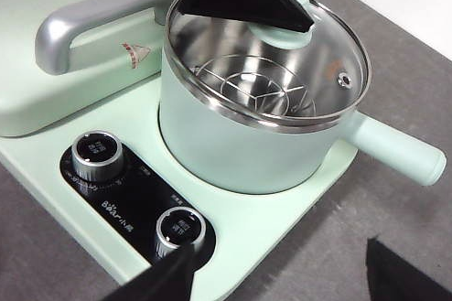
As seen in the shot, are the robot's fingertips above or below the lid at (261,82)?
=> below
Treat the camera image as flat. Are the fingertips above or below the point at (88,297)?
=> above
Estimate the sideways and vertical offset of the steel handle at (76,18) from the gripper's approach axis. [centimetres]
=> left by 14.5 centimetres / up by 5.6 centimetres
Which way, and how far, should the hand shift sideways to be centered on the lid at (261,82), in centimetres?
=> left by 1.7 centimetres
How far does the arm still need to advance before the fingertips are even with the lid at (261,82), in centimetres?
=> around 26.5 centimetres
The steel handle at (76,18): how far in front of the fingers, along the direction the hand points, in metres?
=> around 0.206 metres
